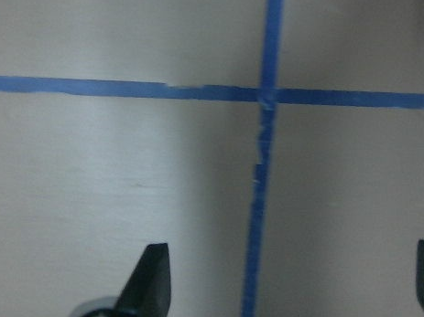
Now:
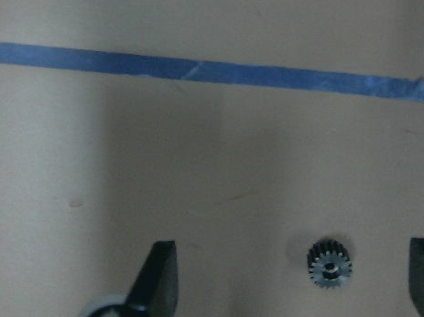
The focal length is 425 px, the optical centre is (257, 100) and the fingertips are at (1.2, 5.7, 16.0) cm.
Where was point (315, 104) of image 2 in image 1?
out of view
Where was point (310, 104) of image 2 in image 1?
out of view
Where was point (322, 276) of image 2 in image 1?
out of view
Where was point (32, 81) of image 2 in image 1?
[312, 115]
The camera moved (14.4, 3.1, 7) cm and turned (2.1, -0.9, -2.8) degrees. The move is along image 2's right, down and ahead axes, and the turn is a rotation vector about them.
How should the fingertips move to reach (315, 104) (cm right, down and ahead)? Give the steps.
In image 1: out of view, so can't triangulate
Depth ≈ 20.3 cm
Right of the camera = (x − centre x) × depth ÷ focal length = (315 − 257) × 20.3 ÷ 425 = 2.8 cm
Down from the camera = (y − centre y) × depth ÷ focal length = (104 − 100) × 20.3 ÷ 425 = 0.2 cm
Offset = (right, down, depth) − fingertips = (2.8, 0.2, 20.3) − (1.2, 5.7, 16.0) = (1.6, -5.5, 4.3) cm
Would the fingertips close on that exact spot? no
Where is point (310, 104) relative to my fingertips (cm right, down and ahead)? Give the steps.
In image 1: out of view, so can't triangulate
Depth ≈ 20.3 cm
Right of the camera = (x − centre x) × depth ÷ focal length = (310 − 257) × 20.3 ÷ 425 = 2.5 cm
Down from the camera = (y − centre y) × depth ÷ focal length = (104 − 100) × 20.3 ÷ 425 = 0.2 cm
Offset = (right, down, depth) − fingertips = (2.5, 0.2, 20.3) − (1.2, 5.7, 16.0) = (1.3, -5.5, 4.3) cm
Would the fingertips close on that exact spot? no
